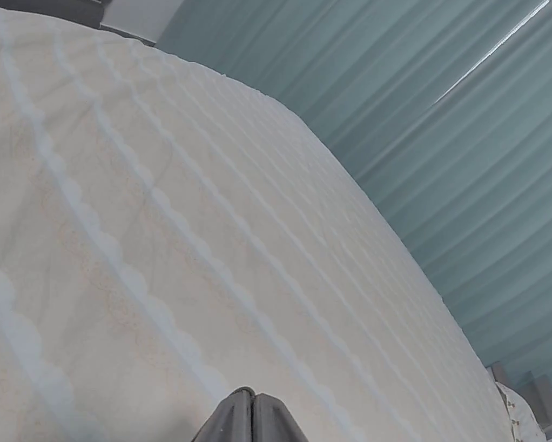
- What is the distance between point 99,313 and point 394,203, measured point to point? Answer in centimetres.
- approx. 141 centimetres
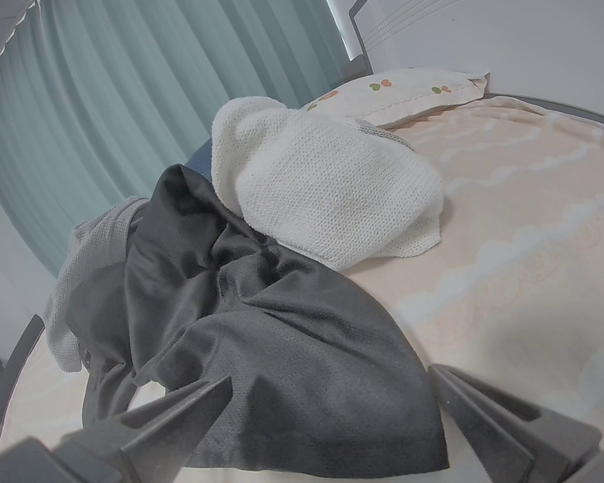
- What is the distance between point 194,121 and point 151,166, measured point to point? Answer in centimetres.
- approx. 42 centimetres
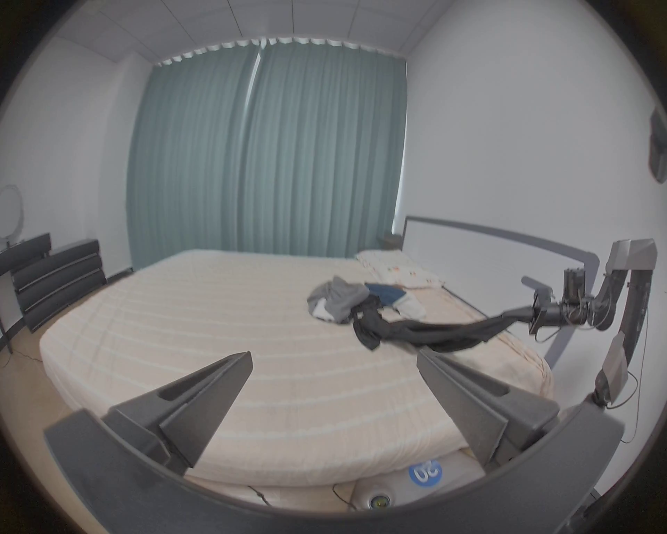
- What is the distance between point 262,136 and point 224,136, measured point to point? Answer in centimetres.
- approx. 41 centimetres
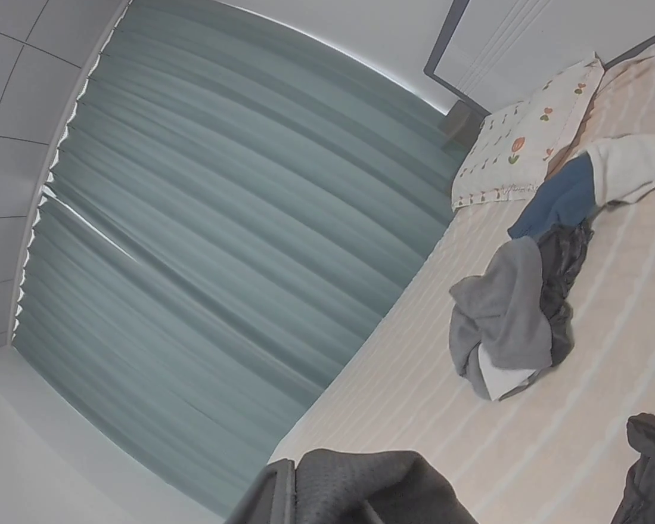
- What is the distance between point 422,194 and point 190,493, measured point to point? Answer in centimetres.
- approx. 288 centimetres
